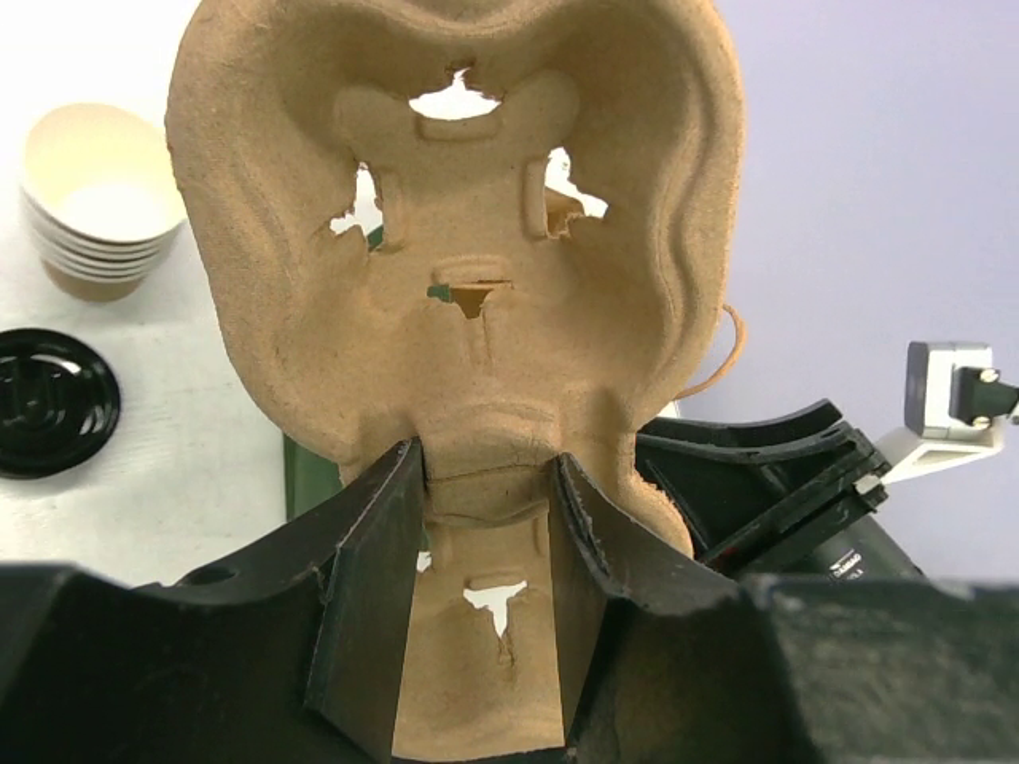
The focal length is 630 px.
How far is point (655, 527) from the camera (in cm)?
15.9
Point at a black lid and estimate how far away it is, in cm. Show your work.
Position in the image: (50, 398)
Edges: (60, 333), (60, 471)
Apparent span = 471 − 333 = 138 px
True span ≈ 8.6 cm
Depth = focal length × true span / apparent span = 630 × 8.6 / 138 = 39.3 cm
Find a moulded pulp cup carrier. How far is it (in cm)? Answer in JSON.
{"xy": [287, 159], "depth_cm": 12.7}
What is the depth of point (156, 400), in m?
0.486
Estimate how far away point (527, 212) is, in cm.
15.4
